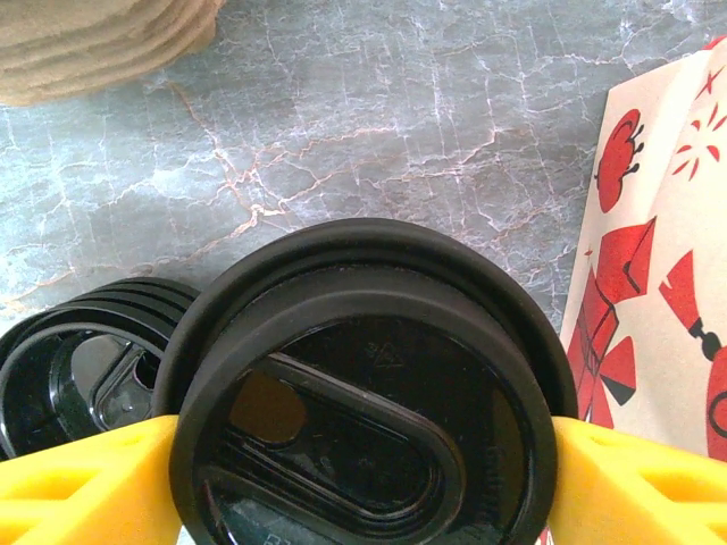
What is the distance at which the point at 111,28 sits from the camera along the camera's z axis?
4.32 inches

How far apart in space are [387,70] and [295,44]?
0.04 meters

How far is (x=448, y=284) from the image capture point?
88 millimetres

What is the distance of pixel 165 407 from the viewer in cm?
9.2

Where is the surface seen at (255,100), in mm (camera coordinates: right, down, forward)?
(-43, -72, 186)

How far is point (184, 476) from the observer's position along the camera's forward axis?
0.08 meters

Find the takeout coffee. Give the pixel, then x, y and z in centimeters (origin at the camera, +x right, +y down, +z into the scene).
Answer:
[375, 341], at (0.3, 1.2, 8.0)

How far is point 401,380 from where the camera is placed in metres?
0.08

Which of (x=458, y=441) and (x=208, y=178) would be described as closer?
(x=458, y=441)

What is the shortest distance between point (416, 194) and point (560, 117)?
0.219 ft

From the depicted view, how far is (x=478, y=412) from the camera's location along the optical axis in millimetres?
83

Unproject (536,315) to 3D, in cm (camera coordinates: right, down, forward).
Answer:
(3.6, 0.8, 9.1)

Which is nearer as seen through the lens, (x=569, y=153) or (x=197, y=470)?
(x=197, y=470)

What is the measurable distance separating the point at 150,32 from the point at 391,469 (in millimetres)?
122

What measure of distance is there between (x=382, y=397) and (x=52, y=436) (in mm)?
158

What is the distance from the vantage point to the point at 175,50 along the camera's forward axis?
0.13 metres

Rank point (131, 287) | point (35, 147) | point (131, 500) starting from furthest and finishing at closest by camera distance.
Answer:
point (35, 147) → point (131, 287) → point (131, 500)

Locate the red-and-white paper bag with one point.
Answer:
(660,261)

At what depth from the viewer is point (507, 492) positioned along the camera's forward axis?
0.277ft
